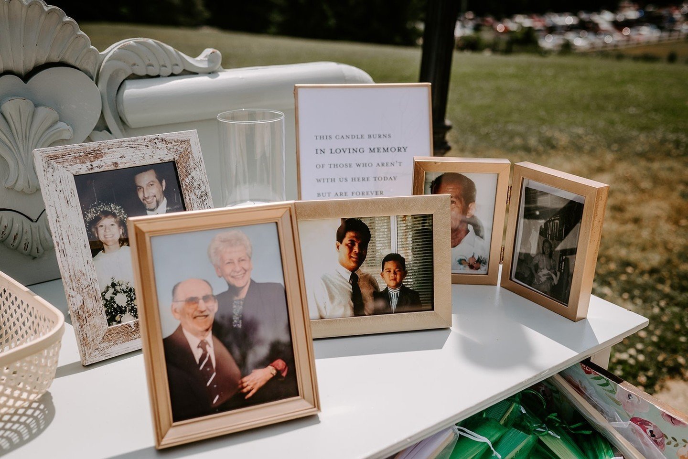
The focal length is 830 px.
1. camera to the hinged double photo frame at (531,228) distance pls
Use mm. Answer in a sentence.
It's 1119 millimeters away.
2. How far off is the distressed white wooden picture frame at (76,232) from whoever took this picture? Use mm. Tell me briefly.
958 millimeters from the camera.
3. I need to know which is nearer the camera, the spot at pixel (4,394) or the glass cylinder candle holder at (252,156). Answer in a sentence.
The spot at pixel (4,394) is closer to the camera.
4. Is the photo of elderly couple at (223,319) nearer to the point the photo was taken from than the spot at pixel (542,236)?
yes
5. Checking: how far is the spot at pixel (232,83) from my camera right now? Use mm. Answer in a sentence.
It's 1264 millimeters away.
